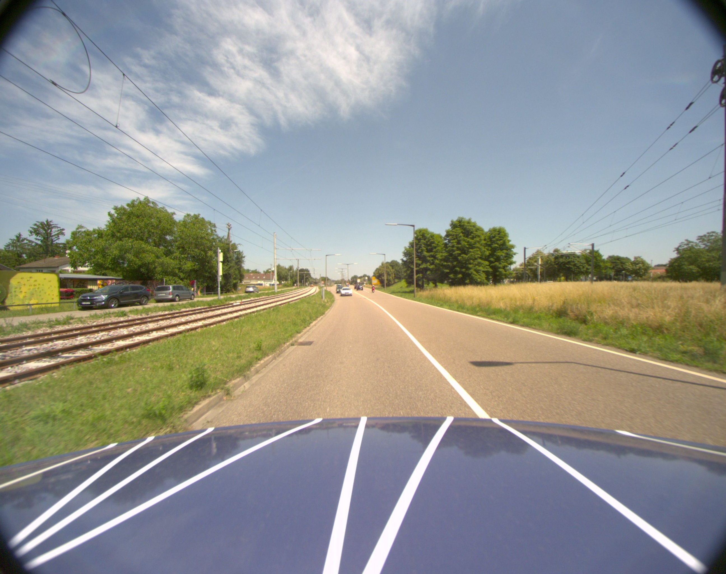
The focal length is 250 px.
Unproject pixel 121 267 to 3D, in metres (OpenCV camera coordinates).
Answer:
(-32.79, -3.03, 34.36)

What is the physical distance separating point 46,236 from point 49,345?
361 feet

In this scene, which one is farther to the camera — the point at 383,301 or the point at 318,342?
the point at 383,301

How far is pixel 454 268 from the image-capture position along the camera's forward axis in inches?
1420

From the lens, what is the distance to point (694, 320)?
5923 mm

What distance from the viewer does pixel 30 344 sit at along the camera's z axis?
312 inches

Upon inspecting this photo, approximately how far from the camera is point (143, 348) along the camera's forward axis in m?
6.45

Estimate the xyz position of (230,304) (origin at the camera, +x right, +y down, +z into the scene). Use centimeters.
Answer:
(-1156, 125, 2196)

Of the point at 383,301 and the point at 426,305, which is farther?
the point at 383,301

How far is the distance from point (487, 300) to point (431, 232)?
28.5 m

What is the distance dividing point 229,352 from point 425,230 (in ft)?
132

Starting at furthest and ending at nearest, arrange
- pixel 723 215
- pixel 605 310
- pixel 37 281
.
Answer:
1. pixel 37 281
2. pixel 605 310
3. pixel 723 215

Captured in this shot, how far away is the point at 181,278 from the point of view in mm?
35841

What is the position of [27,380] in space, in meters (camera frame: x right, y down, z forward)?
(-6.36, 1.70, 4.80)

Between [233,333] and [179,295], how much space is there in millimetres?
21831

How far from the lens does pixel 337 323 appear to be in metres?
12.1

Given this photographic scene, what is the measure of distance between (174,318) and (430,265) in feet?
112

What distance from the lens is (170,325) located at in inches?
420

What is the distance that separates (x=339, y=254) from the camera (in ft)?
195

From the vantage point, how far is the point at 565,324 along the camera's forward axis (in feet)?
26.5

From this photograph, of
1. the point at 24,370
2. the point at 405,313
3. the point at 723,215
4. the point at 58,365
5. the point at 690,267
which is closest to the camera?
the point at 24,370

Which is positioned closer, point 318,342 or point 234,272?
point 318,342

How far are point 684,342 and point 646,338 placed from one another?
93 cm
